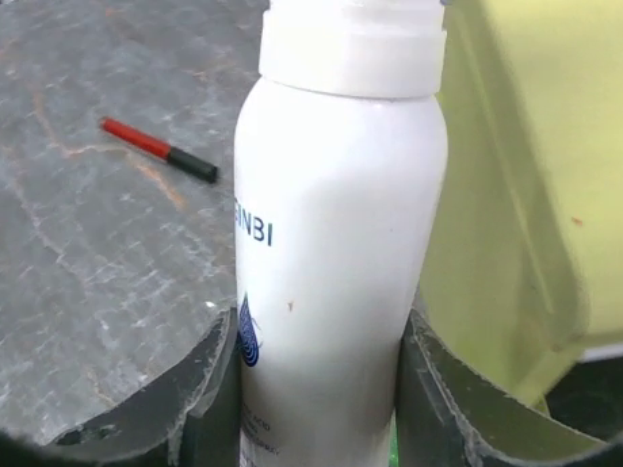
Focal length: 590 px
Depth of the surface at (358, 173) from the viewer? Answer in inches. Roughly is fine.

Close to 4 in.

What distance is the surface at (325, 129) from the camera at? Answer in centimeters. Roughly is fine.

It's roughly 10 cm from the lens.

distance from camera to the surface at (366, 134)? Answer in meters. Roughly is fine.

The surface at (366, 134) sits about 0.10 m away.

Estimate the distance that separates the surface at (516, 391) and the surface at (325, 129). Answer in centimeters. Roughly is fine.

About 17 cm.

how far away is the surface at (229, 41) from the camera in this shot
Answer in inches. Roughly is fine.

Roughly 20 in from the viewpoint.

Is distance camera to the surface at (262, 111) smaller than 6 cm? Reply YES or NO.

NO

